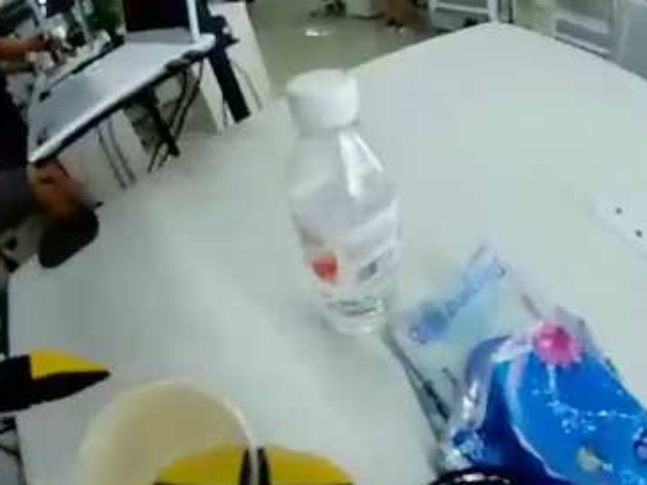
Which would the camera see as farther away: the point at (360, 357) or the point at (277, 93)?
the point at (277, 93)
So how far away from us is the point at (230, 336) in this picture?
about 28.1 cm
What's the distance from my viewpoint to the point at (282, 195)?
about 39.5 cm
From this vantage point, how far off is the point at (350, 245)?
about 19.3 cm
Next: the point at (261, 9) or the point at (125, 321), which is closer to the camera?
the point at (125, 321)
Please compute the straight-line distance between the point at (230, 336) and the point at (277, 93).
about 241.7 cm
